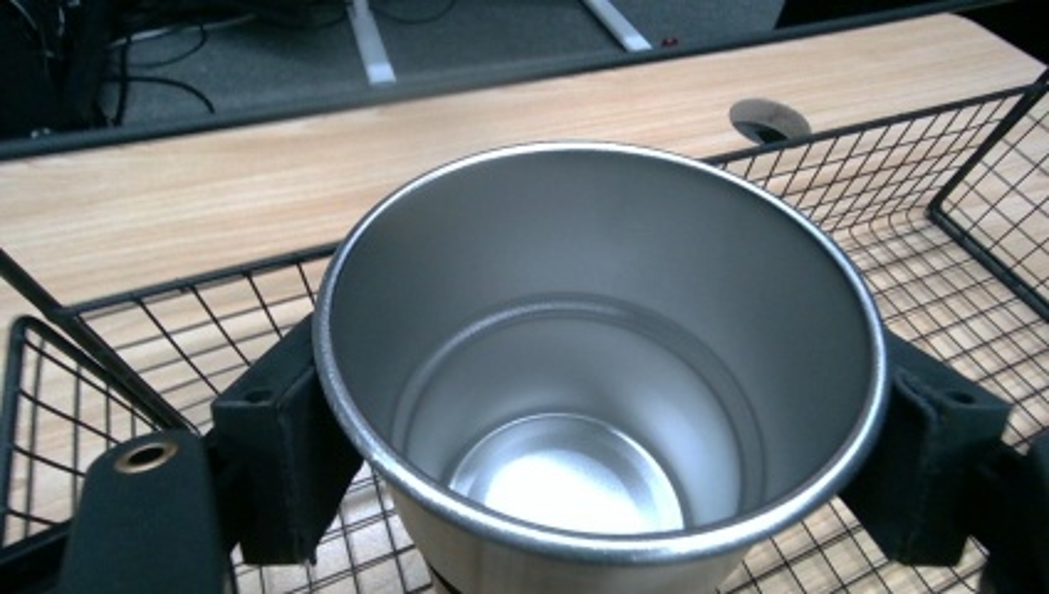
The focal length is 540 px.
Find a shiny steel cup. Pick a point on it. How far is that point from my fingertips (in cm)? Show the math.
Where the fingertips would meet: pixel (570, 333), depth: about 11.4 cm
Shiny steel cup: pixel (595, 382), depth: about 12.4 cm
Forward = object depth - fingertip depth = 12.4 - 11.4 = 1.0 cm
Right of the fingertips: about 0.7 cm
Down from the fingertips: about 1.2 cm
Straight-line distance = sqrt(forward^2 + right^2 + down^2) = sqrt(1.0^2 + 0.7^2 + 1.2^2) = 1.7 cm
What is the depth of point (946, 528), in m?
0.064
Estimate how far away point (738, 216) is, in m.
0.087
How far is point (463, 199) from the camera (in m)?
0.091
